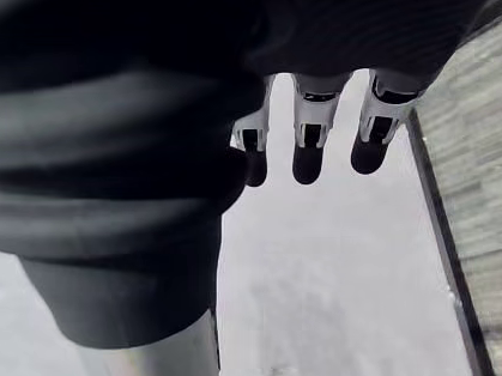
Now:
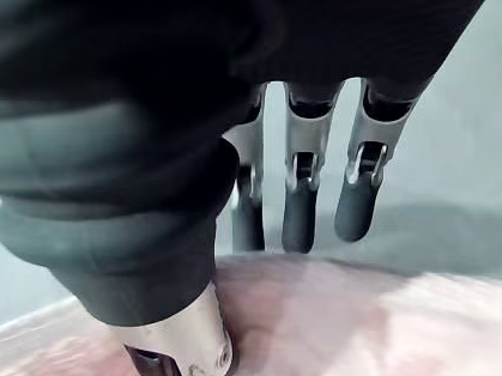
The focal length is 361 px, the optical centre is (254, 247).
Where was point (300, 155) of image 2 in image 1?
moved
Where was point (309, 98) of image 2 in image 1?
on the gripper
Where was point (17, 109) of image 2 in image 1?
on the gripper
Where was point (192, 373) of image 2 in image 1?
on the gripper
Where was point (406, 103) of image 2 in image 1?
on the gripper
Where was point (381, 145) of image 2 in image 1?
on the gripper
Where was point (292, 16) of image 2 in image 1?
on the gripper
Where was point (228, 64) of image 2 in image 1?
on the gripper
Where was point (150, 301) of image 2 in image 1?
on the gripper
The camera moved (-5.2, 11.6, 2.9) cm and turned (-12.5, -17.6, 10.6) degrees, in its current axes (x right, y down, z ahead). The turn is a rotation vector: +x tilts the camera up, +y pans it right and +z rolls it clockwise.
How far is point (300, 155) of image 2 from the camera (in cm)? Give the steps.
Match in image 1: it moved, so can't triangulate
Estimated depth ≈ 14.0 cm
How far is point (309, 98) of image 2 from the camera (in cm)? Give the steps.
Match in image 1: it moves with the camera, so can't triangulate
Estimated depth ≈ 11.4 cm
